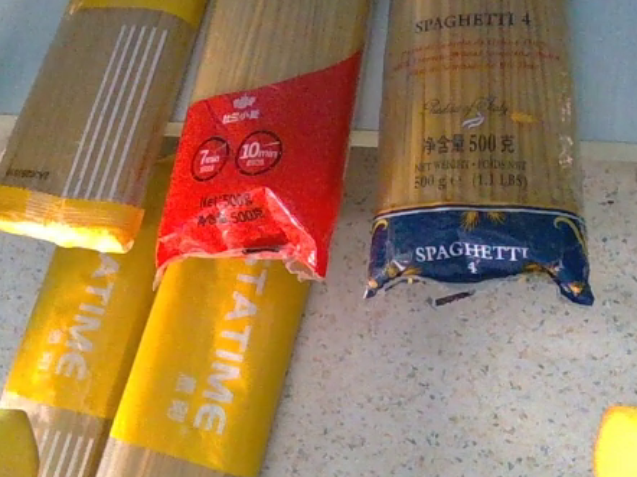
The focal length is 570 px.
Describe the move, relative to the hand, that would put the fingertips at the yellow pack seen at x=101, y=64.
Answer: Left: 0.106 m, up: 0.020 m, forward: 0.225 m
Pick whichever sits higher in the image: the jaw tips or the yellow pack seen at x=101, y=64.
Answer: The yellow pack seen at x=101, y=64
